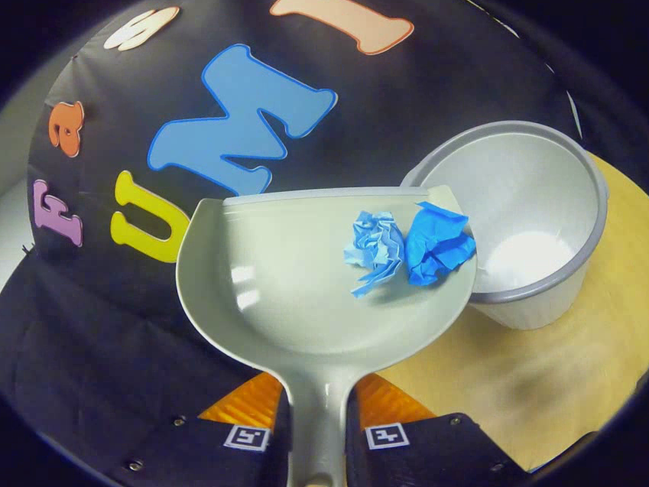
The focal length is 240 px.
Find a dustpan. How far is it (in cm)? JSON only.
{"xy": [302, 284], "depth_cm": 16.5}
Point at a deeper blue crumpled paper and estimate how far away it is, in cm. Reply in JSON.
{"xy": [439, 242], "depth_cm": 13.9}
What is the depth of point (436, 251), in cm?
14.1
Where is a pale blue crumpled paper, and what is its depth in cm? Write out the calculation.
Location: (374, 246)
Edges: (343, 254), (404, 254)
Span in the image = 404 − 343 = 61 px
Real span ≈ 4.1 cm
Distance = focal length × real span / span in the image = 240 × 4.1 / 61 = 16.1 cm
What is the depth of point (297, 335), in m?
0.151
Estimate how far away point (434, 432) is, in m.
0.059
